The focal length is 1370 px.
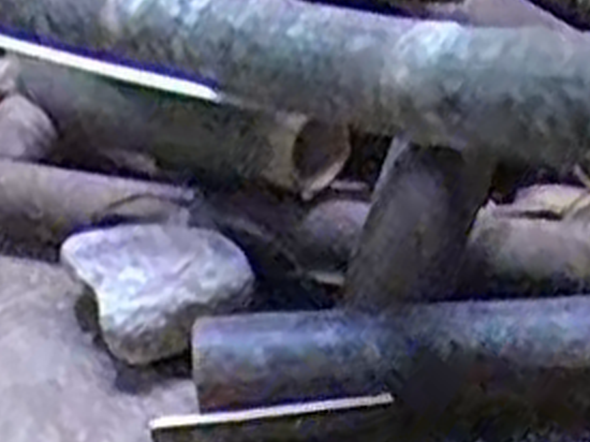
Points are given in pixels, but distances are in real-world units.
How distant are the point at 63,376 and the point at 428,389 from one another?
10.45 inches

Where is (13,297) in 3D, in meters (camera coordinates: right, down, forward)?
(-0.212, 0.058, 1.051)

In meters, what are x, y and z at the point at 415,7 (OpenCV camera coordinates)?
(0.085, -0.150, 0.968)

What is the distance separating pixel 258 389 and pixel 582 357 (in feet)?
0.684

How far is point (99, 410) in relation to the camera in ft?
3.110

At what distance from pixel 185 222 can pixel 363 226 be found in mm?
130

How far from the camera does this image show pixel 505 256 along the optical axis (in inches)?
38.62

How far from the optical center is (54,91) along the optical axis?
1.172 meters

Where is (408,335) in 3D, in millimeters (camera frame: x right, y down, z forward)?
(74, 75, 888)

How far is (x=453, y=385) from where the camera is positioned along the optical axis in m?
0.880

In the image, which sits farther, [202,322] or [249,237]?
[249,237]

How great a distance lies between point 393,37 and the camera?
78.5cm

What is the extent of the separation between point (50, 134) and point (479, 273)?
364 millimetres

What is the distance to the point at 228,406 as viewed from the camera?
87.9cm

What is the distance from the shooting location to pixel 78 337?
99.8 cm

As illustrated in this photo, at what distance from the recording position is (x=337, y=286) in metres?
0.985

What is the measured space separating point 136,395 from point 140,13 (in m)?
0.280

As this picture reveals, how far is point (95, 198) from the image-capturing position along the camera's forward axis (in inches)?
41.87

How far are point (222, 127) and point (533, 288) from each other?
24.9 cm
